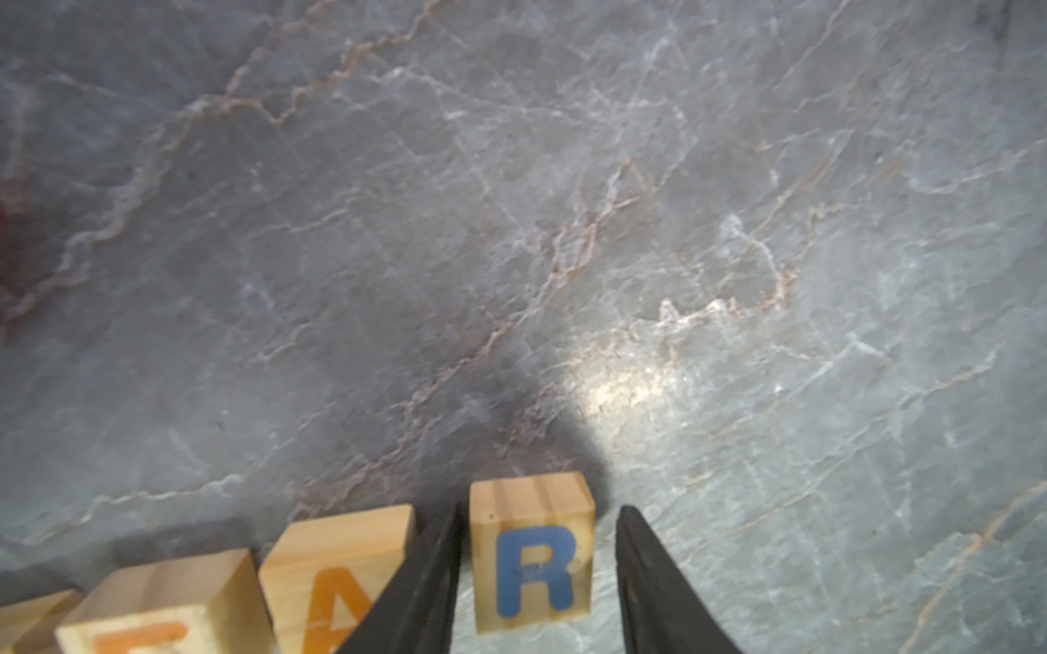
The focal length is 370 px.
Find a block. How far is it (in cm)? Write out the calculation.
Position in the image: (532, 516)
Endpoints: (472, 556), (592, 548)
Apparent size = sqrt((592 - 472)**2 + (556 - 548)**2) = 120 px
Actual size ~ 2.8 cm
Depth = focal length * actual size / apparent size = 370 * 2.8 / 120 = 8.6 cm
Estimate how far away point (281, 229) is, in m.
0.076
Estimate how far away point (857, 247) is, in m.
0.097
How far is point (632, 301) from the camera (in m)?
0.091
